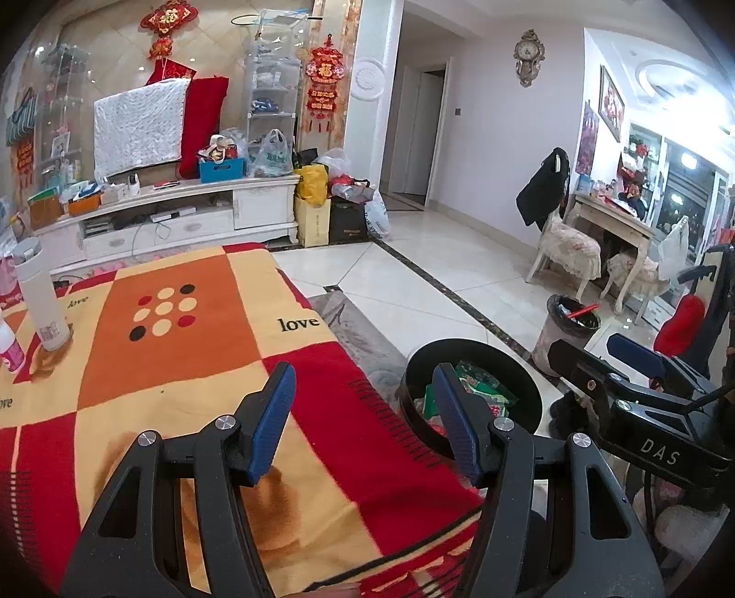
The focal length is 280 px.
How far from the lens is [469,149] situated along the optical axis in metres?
2.499

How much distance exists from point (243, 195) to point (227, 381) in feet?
5.105

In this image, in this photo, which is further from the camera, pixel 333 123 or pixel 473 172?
pixel 473 172

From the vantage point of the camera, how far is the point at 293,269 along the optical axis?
1.635 metres

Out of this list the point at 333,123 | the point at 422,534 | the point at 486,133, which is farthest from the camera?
the point at 486,133

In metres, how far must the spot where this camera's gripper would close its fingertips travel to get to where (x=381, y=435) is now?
0.142

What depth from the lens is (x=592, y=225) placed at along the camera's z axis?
1.826 metres

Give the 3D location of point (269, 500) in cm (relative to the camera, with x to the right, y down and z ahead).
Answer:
(-7.3, 15.6, 17.1)

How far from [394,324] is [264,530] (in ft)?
3.846

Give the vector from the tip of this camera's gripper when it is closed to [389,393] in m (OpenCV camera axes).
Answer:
(0.091, 0.289, 0.824)

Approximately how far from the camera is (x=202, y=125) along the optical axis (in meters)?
1.414

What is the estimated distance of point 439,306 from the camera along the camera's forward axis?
4.847 feet

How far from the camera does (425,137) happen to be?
3206 millimetres

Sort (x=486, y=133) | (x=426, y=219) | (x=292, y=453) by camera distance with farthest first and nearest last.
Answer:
(x=426, y=219) → (x=486, y=133) → (x=292, y=453)

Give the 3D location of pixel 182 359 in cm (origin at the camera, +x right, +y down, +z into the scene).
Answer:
(-21.4, 7.0, 28.0)

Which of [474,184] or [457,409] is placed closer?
[457,409]

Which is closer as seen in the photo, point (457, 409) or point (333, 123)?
point (457, 409)

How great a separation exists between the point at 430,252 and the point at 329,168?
0.958 metres

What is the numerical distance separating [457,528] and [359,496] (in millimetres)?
85

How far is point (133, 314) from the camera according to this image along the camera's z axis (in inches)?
13.02

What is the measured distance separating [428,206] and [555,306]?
8.362 ft

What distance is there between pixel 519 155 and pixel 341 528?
2.759m

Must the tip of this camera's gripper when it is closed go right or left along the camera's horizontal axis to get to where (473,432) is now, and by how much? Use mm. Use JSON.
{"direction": "right", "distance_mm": 34}

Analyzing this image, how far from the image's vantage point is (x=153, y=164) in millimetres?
1356

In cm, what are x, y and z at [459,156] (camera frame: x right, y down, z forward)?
(102.5, -155.0, 264.5)

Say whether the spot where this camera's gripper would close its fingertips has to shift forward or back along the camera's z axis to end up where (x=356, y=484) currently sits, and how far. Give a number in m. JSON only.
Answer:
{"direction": "forward", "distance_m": 0.063}

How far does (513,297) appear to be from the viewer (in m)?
1.633
